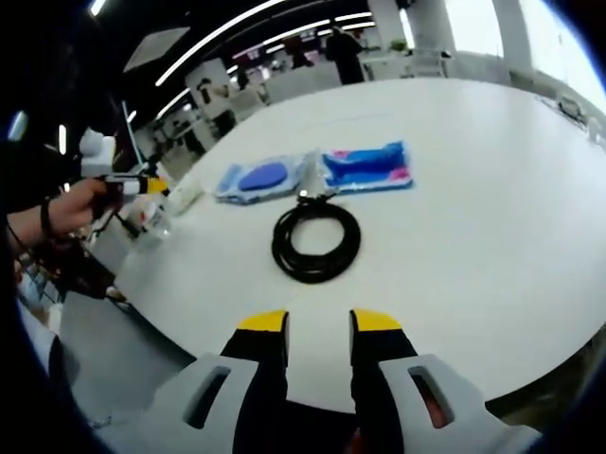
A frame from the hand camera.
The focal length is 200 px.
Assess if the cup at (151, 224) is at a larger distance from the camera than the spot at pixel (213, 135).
No.

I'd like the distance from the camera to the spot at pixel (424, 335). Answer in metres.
0.128 m.

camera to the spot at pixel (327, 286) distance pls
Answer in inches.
7.6 in.

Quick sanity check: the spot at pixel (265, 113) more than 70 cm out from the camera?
Yes.

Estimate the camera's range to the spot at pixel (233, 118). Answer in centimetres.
291.9 cm.

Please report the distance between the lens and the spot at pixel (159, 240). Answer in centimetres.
38.0 cm.

